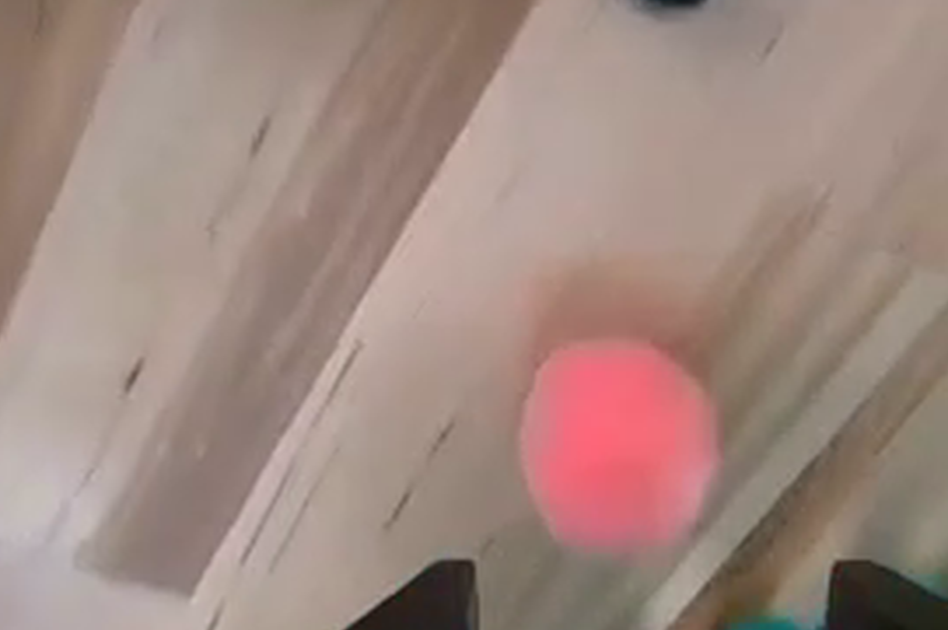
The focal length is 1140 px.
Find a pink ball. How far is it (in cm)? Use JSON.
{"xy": [617, 442], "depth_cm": 15.9}
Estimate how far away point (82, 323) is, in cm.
16.6
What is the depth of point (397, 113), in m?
0.156
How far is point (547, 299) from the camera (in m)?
0.178
